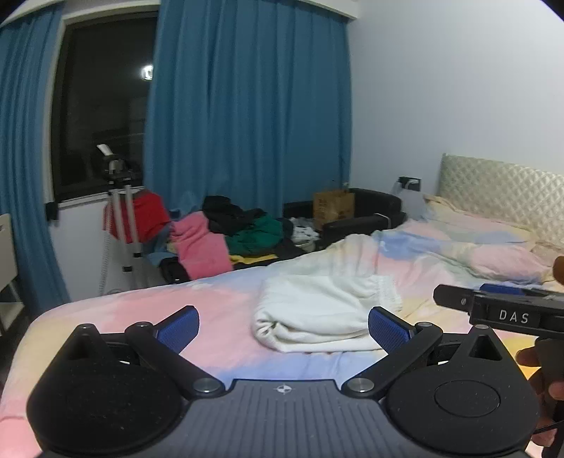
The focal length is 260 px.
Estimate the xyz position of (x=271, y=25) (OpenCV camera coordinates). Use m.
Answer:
(-0.116, -1.738, 1.548)

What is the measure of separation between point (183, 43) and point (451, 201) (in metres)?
2.05

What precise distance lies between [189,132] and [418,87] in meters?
1.59

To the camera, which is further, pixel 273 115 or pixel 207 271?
pixel 273 115

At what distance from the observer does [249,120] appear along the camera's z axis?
5.802 ft

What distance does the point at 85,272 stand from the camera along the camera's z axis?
1559mm

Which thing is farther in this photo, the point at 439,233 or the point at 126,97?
the point at 126,97

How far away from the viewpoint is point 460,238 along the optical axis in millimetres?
1038

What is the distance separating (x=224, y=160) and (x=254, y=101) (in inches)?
19.39

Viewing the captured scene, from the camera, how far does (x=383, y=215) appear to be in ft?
5.50

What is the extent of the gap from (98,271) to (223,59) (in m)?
1.80

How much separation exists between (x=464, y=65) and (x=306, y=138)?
132.5cm

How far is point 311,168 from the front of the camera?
2055 mm

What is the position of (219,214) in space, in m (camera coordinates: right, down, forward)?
(-0.433, -0.205, 1.686)

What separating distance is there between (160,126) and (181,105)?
20.2 cm

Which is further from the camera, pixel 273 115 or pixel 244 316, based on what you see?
pixel 273 115

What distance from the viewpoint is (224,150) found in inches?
69.80

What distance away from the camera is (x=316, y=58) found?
1764 mm

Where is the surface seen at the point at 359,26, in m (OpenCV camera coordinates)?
(0.631, -1.898, 1.636)

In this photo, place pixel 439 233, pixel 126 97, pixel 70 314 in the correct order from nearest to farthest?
pixel 70 314, pixel 439 233, pixel 126 97

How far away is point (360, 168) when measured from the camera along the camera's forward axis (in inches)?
81.69

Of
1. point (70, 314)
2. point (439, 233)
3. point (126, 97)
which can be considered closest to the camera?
point (70, 314)

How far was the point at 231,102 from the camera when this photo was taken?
1.66 metres
